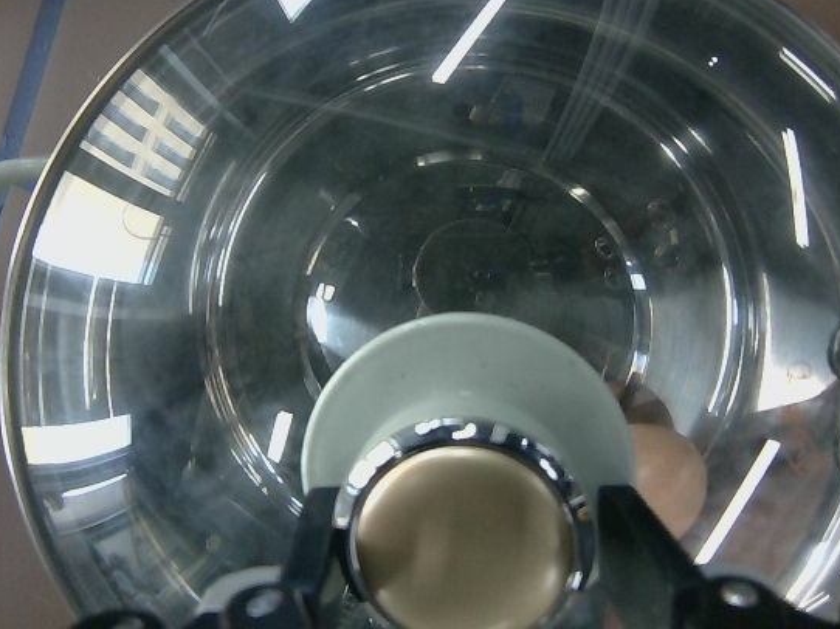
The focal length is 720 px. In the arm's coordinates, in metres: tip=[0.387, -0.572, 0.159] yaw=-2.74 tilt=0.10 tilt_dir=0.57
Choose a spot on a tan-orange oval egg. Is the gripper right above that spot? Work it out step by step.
Tan-orange oval egg: pixel (670, 477)
Spot straight below the gripper: (471, 521)
Offset right in the picture: about 0.066 m
Offset up in the picture: about -0.027 m, after correcting for the viewing angle (in raw pixels, the point is above the landing spot)
Picture right, in the arm's axes = (cos(yaw), sin(yaw)) = (cos(-2.74), sin(-2.74)) = (-0.920, -0.391)
Picture up, in the arm's axes = (-sin(yaw), cos(yaw)) = (0.391, -0.920)
Move = offset right * picture right + offset up * picture up = 0.066 * (-0.920, -0.391) + (-0.027) * (0.391, -0.920) = (-0.071, -0.001) m
Target = tip + move = (0.387, -0.572) + (-0.071, -0.001) = (0.316, -0.573) m
Distance to move = sqrt((-0.071)^2 + (-0.001)^2) = 0.071 m
Lined up (within 0.02 m)? 0.071 >= 0.02, so no
